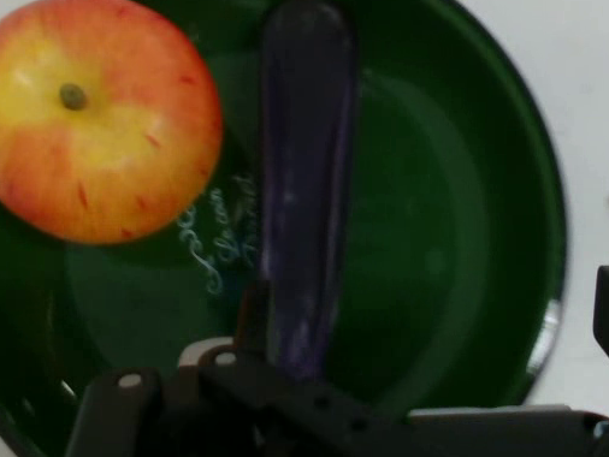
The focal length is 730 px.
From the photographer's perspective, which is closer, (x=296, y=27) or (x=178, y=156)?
(x=178, y=156)

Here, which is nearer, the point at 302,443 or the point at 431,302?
the point at 302,443

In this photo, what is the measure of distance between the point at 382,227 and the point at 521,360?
70 mm

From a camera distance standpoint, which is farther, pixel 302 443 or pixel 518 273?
pixel 518 273

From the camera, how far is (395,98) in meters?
0.284

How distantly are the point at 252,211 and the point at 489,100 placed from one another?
0.324ft

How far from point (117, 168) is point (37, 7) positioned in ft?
0.191

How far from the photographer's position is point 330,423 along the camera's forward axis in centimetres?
10.9

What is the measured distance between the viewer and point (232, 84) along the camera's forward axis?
29.1cm

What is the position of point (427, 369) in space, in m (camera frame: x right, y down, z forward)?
(0.045, 0.052, 0.268)

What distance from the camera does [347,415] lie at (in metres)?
0.110

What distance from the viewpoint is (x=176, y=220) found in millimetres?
285

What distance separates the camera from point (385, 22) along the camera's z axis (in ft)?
0.911

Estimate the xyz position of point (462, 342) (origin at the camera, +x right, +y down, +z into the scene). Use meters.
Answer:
(0.058, 0.042, 0.266)

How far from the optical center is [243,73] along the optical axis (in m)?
0.290

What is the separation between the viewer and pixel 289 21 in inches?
10.51

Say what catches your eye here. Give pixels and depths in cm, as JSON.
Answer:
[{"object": "eggplant", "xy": [306, 165], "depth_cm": 25.3}, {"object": "green plate", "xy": [469, 226], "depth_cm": 27.4}]

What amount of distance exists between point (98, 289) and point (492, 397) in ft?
0.494
